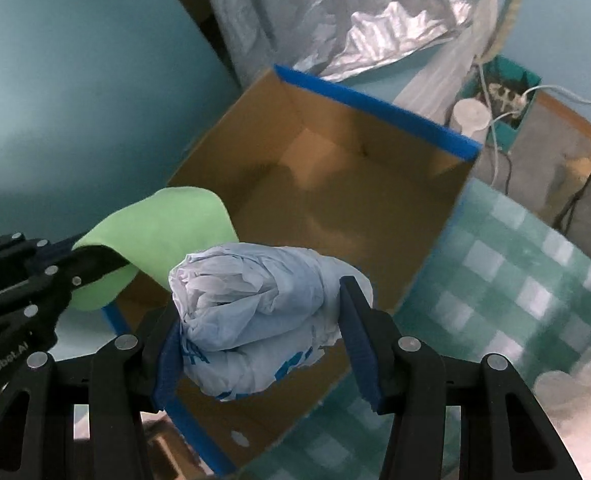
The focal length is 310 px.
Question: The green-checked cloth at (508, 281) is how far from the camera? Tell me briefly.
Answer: Looking through the camera, the green-checked cloth at (508, 281) is about 0.251 m away.

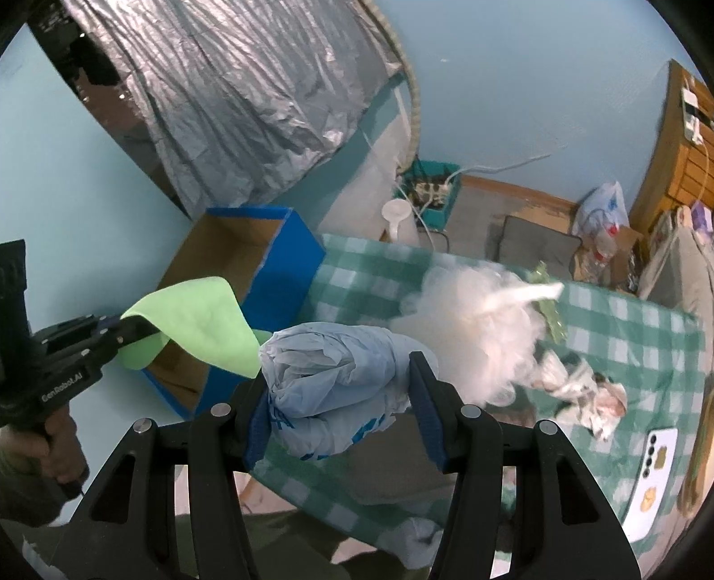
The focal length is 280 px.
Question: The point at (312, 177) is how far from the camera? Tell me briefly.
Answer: Looking through the camera, the point at (312, 177) is about 0.781 m away.

